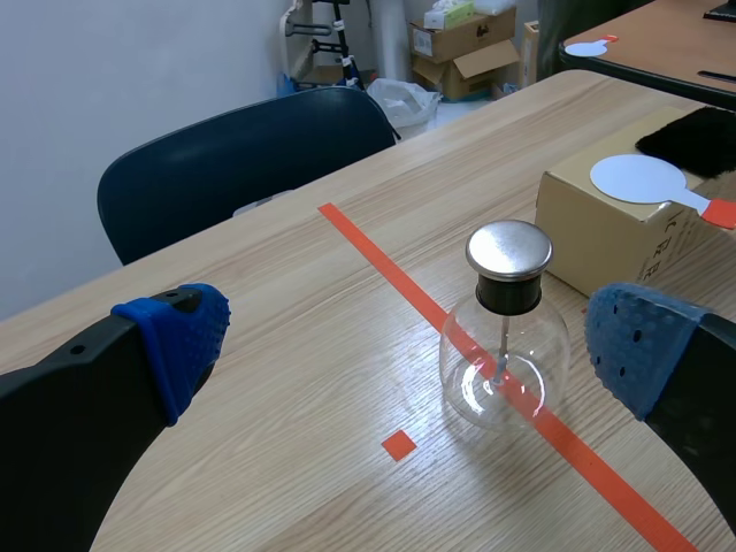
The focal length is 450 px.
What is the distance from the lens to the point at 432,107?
2150 mm

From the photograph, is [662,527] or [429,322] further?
[429,322]

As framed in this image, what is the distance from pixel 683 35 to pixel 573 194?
645 mm

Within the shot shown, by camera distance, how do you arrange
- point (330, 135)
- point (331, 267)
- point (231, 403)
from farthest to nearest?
point (330, 135) → point (331, 267) → point (231, 403)

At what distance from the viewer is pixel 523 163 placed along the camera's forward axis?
22.83 inches

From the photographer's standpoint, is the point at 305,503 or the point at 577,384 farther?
the point at 577,384

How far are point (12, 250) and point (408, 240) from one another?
32.46 inches

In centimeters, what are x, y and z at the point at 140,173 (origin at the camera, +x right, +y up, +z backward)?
(-30.2, 14.7, -58.8)

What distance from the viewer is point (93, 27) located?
3.337 feet

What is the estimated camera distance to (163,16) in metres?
1.264

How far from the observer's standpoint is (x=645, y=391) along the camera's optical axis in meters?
0.085

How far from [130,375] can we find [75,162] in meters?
1.118

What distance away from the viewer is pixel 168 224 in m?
0.612

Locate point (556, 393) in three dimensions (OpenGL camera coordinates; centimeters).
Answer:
(13.3, -7.9, -32.5)

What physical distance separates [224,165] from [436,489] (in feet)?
1.639

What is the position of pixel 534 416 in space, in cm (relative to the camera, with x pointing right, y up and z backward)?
(11.9, -9.7, -33.0)

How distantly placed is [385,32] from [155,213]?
209.2cm

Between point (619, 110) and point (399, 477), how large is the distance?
600 mm

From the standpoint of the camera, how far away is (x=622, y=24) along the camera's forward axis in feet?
2.768

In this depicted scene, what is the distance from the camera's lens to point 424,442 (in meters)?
0.344

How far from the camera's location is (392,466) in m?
0.335

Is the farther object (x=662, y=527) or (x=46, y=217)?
(x=46, y=217)

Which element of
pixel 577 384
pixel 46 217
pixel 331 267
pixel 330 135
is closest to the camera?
pixel 577 384
